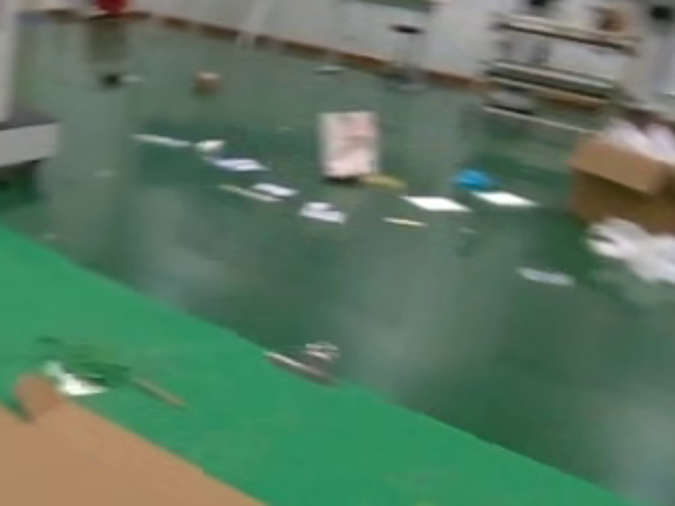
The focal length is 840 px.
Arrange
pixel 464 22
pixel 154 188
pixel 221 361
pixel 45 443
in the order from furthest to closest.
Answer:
pixel 464 22 → pixel 154 188 → pixel 221 361 → pixel 45 443

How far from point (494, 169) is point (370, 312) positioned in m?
2.131

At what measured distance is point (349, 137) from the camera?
424.7cm

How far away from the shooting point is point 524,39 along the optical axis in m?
6.207

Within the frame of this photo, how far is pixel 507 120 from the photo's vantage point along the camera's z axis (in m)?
5.989

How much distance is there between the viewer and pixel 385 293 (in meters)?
3.008

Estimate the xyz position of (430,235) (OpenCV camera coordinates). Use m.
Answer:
(0.377, -0.073, 3.621)

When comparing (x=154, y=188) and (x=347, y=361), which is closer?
(x=347, y=361)

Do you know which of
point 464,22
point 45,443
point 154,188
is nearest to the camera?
point 45,443

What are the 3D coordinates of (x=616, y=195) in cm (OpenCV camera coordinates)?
(128.1, -27.2, 413.5)

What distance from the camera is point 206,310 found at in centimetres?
263.2

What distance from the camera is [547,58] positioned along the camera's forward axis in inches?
243.77

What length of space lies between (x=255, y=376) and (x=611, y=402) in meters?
1.992

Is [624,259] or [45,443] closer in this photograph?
[45,443]

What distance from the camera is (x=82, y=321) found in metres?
0.838

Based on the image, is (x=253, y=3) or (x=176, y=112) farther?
(x=253, y=3)

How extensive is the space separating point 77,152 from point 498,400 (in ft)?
7.814

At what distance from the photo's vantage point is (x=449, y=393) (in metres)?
2.445

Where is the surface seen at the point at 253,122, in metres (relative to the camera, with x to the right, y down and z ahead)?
(-0.502, -0.767, 4.903)

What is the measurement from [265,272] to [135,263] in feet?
1.517

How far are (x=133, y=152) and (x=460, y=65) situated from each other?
3.449 meters

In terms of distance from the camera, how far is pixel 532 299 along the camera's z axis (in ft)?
10.406

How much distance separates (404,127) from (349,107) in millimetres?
435
